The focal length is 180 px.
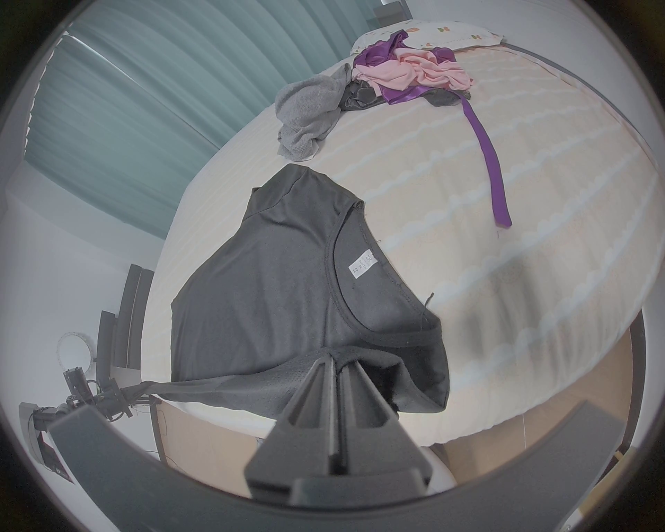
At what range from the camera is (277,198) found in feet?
1.00

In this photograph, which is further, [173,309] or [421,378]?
[173,309]

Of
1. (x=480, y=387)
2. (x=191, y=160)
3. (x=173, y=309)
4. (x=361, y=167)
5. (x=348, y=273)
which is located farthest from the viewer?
(x=191, y=160)

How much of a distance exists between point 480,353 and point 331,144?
1.327ft

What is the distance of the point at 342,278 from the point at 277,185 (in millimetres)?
226

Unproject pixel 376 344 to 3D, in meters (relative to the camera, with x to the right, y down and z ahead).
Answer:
(0.042, 0.075, 0.161)

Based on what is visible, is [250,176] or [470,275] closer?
[470,275]

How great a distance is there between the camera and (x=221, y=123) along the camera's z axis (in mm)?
1058

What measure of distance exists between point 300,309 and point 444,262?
0.567ft

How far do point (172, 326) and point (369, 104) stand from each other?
2.628 feet

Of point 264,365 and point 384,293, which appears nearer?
point 384,293

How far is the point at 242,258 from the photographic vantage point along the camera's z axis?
0.32 metres

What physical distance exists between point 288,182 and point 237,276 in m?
0.20

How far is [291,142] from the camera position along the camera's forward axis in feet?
0.99

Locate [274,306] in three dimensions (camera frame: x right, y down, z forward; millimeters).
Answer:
(-80, 56, 242)

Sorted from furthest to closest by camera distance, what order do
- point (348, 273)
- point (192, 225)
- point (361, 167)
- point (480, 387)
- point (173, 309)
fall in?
1. point (192, 225)
2. point (173, 309)
3. point (361, 167)
4. point (348, 273)
5. point (480, 387)

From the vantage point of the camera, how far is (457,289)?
0.15 metres

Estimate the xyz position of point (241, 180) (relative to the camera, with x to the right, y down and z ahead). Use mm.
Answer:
(-278, -262, 484)

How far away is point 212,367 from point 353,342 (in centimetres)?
28.5

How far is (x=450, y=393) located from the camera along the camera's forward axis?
0.12 metres

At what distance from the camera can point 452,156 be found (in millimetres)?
192

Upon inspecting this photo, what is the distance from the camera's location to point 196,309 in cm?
35.6

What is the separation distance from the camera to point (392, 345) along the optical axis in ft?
0.50
